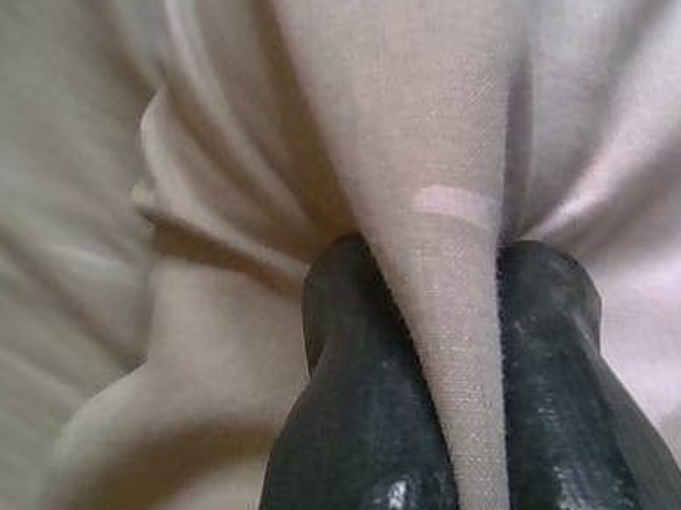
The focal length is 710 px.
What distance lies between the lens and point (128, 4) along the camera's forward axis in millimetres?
242

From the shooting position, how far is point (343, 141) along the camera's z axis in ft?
0.242

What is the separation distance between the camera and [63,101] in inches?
9.15

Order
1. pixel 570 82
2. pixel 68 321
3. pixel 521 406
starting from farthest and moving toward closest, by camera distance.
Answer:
pixel 68 321
pixel 570 82
pixel 521 406

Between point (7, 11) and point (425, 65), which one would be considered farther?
point (7, 11)

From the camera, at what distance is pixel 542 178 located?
0.280 feet

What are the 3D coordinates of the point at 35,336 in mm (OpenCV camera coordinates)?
(-90, 24, 214)

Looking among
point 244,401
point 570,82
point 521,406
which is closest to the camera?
point 521,406

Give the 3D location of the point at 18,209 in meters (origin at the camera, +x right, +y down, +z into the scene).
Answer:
(-0.099, -0.014, 0.224)

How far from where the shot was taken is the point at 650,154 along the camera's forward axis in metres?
0.094

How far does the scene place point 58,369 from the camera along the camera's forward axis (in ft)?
0.687

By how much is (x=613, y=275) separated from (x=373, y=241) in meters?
0.048

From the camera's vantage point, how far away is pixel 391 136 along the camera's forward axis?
0.230 feet

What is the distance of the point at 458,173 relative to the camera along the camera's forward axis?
67 millimetres

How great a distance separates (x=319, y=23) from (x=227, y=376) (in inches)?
2.78

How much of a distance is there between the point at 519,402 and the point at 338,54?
4.2cm

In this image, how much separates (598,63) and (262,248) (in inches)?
2.52

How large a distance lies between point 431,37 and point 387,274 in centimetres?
2.6

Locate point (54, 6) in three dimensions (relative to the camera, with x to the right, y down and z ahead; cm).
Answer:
(-9.4, -8.3, 23.7)

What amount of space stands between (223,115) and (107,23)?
0.467ft

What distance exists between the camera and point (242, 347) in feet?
0.425

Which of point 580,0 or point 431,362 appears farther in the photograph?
point 580,0

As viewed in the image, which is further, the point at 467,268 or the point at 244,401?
the point at 244,401
